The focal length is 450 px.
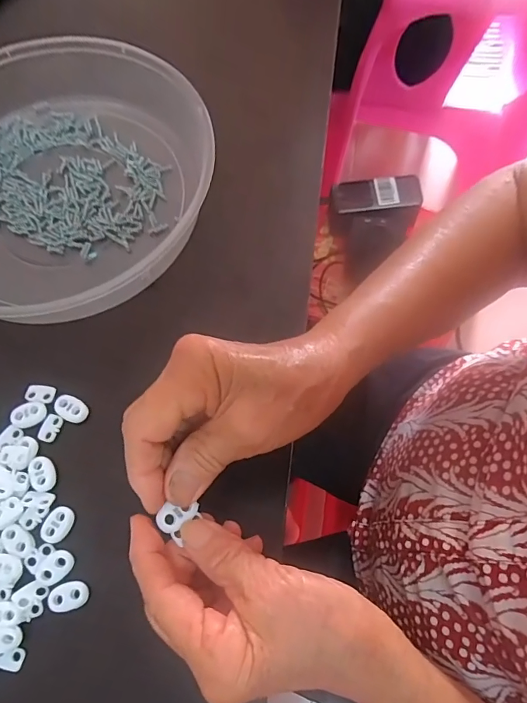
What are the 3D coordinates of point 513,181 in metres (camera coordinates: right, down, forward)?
(0.152, -0.096, 0.300)

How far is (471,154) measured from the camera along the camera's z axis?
1.005 metres

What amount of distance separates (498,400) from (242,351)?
19.3 cm

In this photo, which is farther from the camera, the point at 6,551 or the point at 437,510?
the point at 437,510

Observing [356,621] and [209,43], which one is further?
[209,43]

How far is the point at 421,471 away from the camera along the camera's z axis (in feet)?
1.024

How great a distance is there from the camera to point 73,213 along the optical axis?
1.197ft

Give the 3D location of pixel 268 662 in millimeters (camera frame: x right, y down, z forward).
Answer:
(2, 125, 155)

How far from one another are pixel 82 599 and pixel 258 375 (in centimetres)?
16.8

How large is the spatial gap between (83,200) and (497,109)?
2.753 ft

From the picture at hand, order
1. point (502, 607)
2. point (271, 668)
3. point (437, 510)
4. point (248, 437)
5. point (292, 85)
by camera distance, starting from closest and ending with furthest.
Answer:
point (271, 668), point (248, 437), point (502, 607), point (437, 510), point (292, 85)

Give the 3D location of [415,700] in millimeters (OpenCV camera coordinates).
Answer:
(69, 157, 170)

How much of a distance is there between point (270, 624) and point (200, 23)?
0.520 meters

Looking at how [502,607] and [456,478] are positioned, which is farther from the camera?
[456,478]

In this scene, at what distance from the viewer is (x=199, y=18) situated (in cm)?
49.0

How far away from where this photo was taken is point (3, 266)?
1.150ft

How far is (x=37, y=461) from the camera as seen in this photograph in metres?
0.271

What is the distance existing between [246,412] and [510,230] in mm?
199

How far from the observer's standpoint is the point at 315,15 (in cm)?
48.0

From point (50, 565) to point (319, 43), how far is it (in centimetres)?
48.0

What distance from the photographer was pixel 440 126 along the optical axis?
36.74 inches

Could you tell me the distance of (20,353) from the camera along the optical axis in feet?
1.017

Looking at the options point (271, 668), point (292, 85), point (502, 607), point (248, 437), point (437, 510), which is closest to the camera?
point (271, 668)
